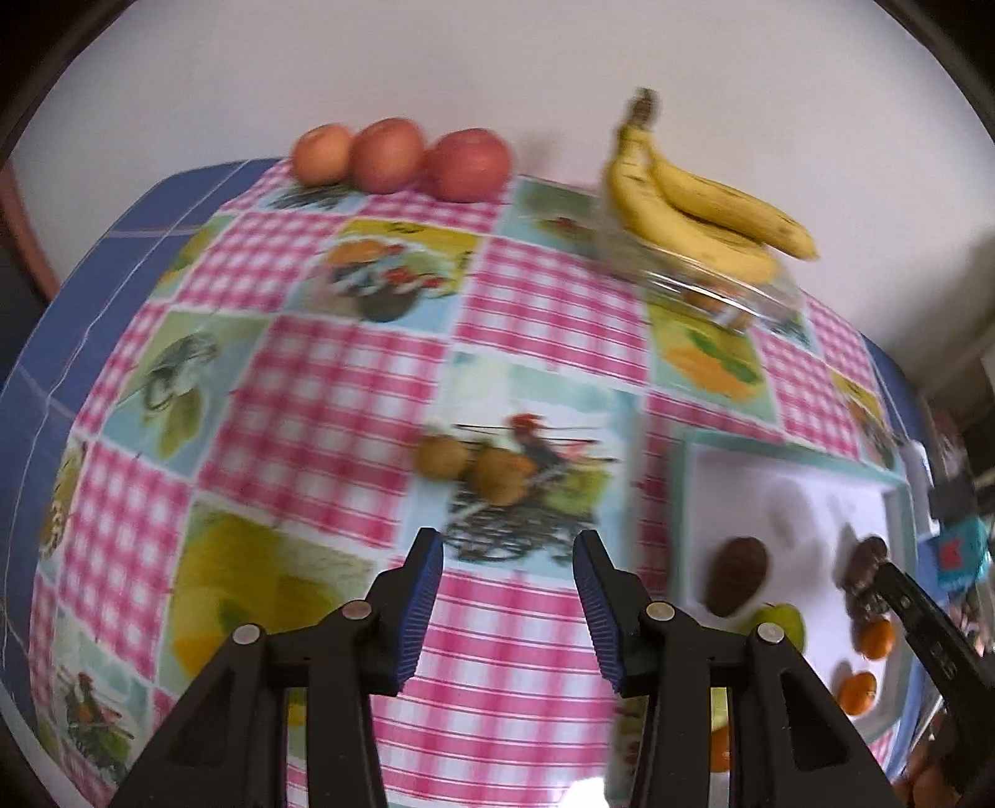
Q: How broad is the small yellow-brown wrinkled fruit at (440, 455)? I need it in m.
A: I'd put it at 0.025 meters.
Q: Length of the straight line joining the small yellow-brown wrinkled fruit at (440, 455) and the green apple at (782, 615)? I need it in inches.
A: Estimated: 7.9 inches.
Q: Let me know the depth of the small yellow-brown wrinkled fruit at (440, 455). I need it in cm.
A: Maybe 17.9 centimeters.
